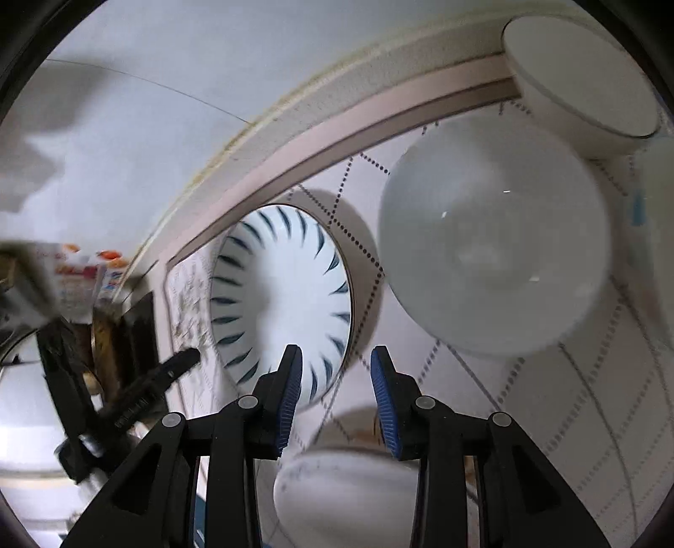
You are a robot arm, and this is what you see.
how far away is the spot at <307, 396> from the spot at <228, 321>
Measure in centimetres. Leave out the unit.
12.1

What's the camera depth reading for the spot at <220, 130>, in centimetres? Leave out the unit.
20.5

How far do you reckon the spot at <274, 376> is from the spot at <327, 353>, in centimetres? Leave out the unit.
11.7

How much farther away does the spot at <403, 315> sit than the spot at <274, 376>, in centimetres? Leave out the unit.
8.1

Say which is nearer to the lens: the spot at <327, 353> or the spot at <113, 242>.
spot at <327, 353>

